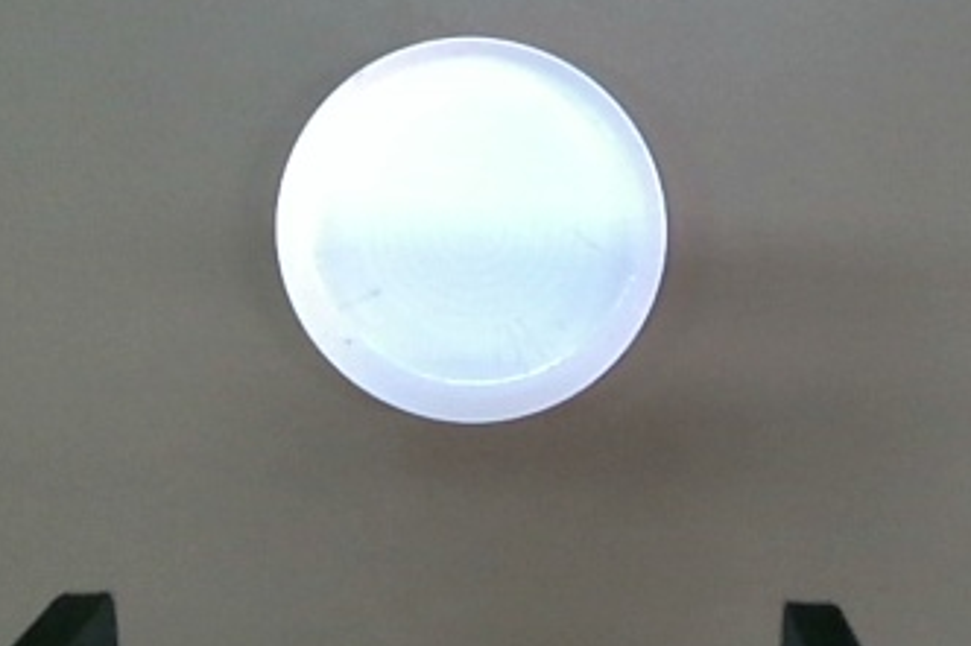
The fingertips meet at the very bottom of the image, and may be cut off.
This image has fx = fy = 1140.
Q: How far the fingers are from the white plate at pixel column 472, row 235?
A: ~38.5 cm
